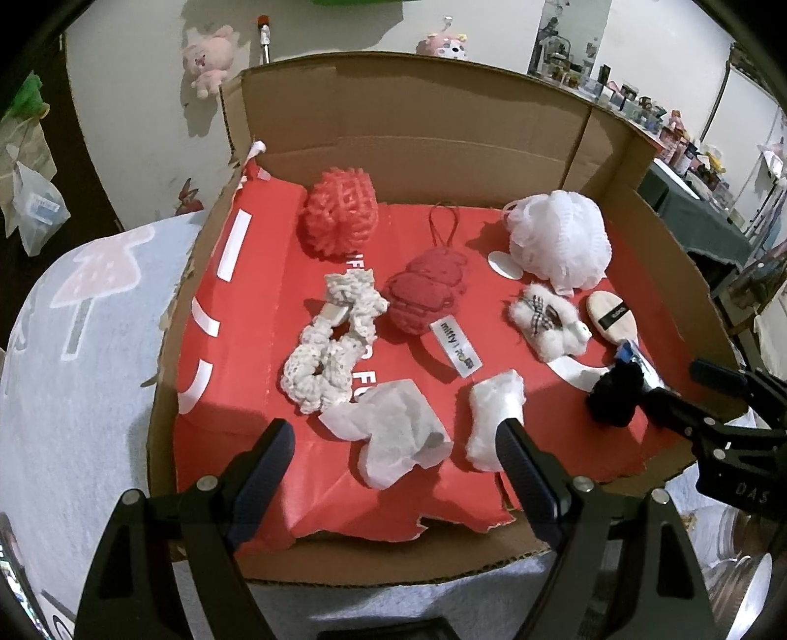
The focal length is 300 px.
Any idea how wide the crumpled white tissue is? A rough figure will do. about 4 cm
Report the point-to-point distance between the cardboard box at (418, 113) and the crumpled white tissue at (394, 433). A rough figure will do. about 22 cm
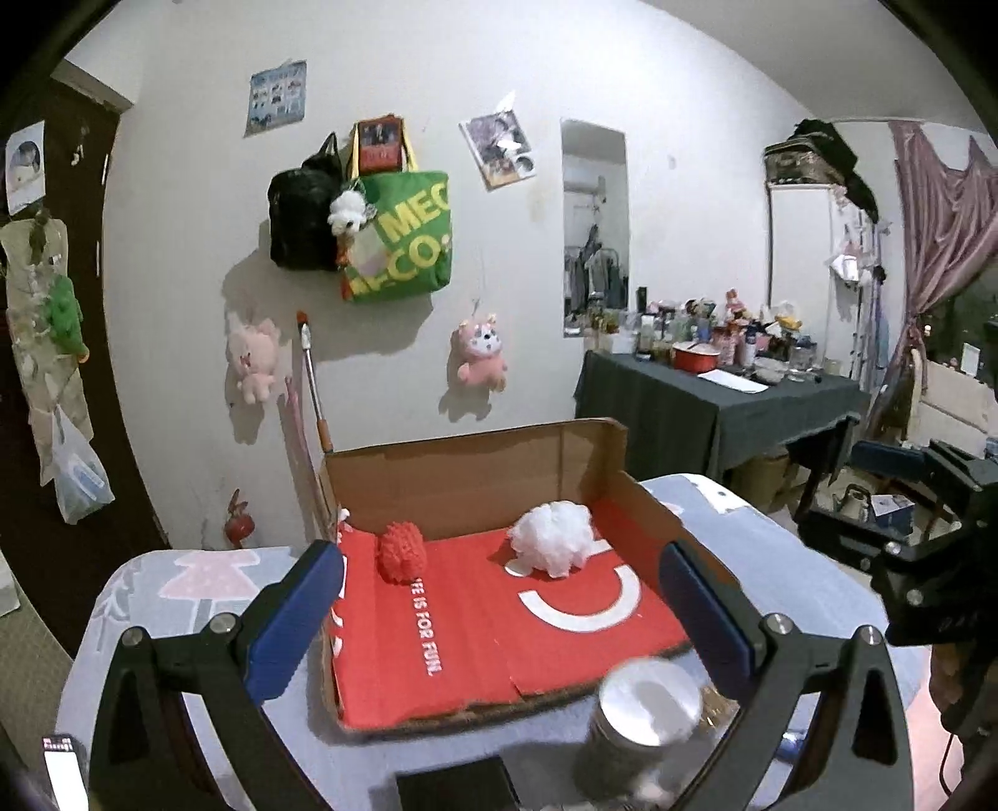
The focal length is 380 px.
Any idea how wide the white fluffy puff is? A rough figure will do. about 10 cm
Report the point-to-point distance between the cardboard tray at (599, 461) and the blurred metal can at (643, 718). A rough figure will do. about 37 cm
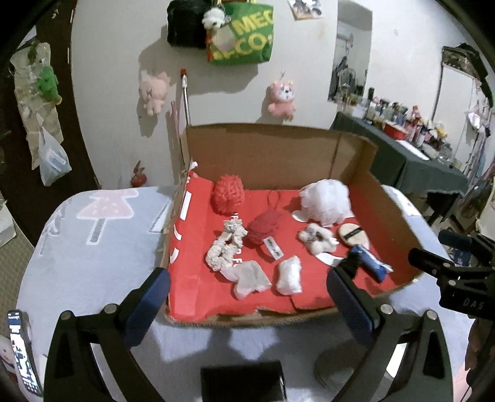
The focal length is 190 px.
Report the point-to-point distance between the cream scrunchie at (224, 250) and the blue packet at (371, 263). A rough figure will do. about 22 cm
